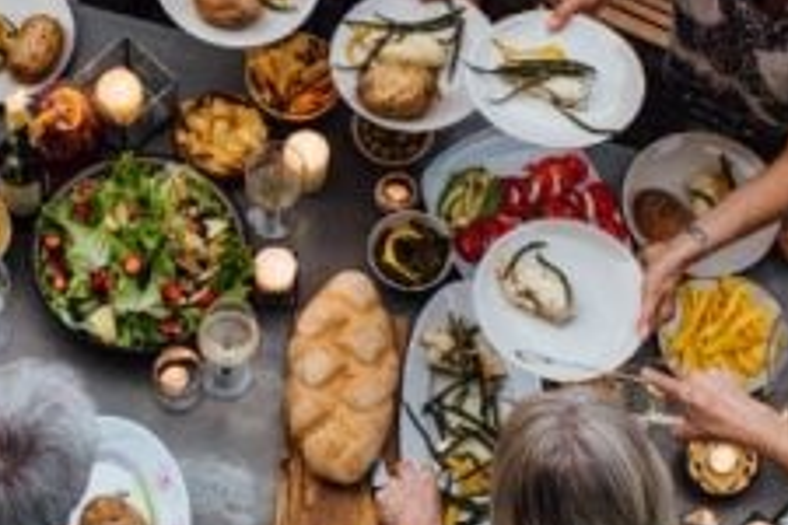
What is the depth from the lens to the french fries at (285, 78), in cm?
399.0
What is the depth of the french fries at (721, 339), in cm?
376.8
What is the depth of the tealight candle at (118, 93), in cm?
387.9
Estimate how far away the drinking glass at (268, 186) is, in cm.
380.5
